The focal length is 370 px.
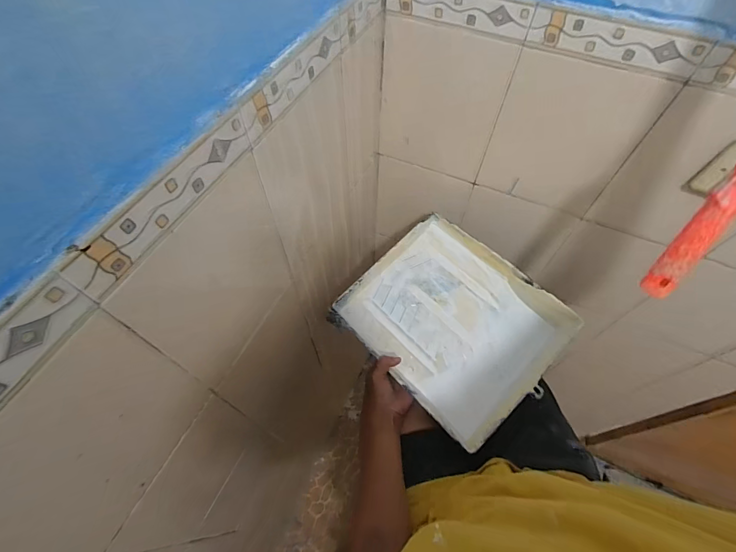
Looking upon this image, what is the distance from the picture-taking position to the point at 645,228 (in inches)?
24.04

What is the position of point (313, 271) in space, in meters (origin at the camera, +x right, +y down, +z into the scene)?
(-0.097, -0.008, 0.654)

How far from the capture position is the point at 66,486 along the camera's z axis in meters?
0.31

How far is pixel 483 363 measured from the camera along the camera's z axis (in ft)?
2.20

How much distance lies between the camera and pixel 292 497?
4.063ft

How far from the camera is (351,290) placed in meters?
0.69

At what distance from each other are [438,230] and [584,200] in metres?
0.26

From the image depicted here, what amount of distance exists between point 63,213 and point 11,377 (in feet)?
0.36

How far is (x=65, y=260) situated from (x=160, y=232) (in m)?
0.08

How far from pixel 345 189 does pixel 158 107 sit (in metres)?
0.40

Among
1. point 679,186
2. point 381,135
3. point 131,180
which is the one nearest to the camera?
point 131,180

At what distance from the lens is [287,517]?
48.87 inches

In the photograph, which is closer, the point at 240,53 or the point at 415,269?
the point at 240,53

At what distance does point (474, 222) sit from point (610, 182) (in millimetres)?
250

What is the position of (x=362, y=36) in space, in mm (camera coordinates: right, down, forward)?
(-8, -325, 498)

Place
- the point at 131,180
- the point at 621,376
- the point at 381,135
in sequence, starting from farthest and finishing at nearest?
the point at 621,376, the point at 381,135, the point at 131,180

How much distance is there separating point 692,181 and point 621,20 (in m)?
0.26

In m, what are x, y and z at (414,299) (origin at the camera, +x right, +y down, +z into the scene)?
(0.089, 0.044, 0.701)

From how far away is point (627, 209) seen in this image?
60.7 cm

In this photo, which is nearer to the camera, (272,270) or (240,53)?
(240,53)

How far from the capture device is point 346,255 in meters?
0.79

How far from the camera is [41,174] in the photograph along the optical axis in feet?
0.68
